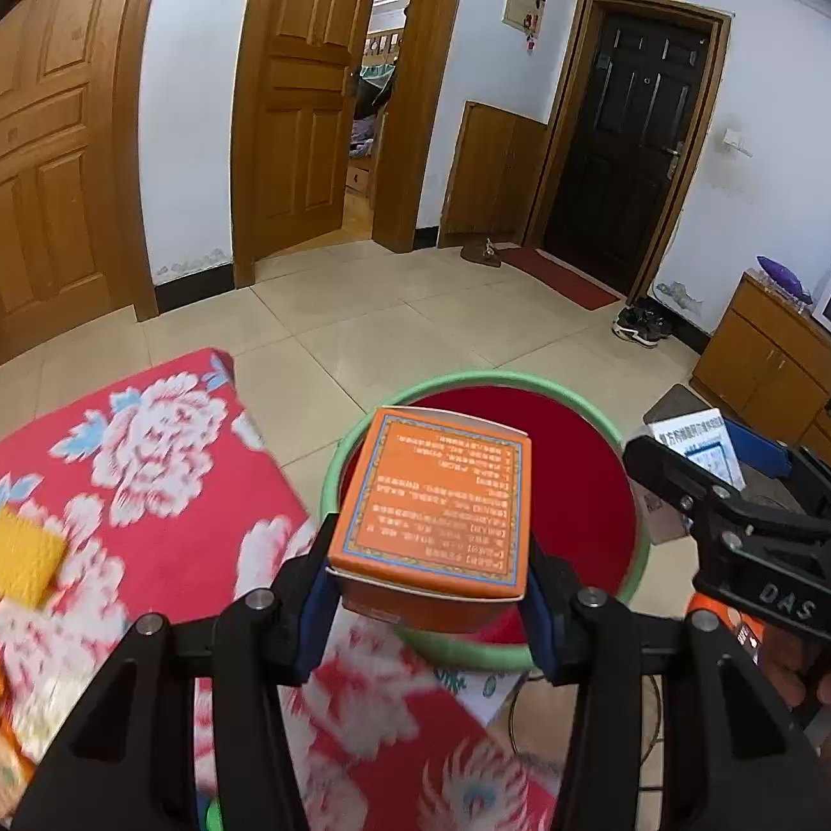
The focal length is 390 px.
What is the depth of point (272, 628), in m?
0.07
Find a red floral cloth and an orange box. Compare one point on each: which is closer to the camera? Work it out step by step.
Red floral cloth: at (173, 506), depth ≈ 19.6 cm
Orange box: at (433, 529), depth ≈ 8.5 cm
Comparison: 8.5 < 19.6
Answer: orange box
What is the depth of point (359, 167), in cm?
279.0
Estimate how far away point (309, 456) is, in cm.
93.3
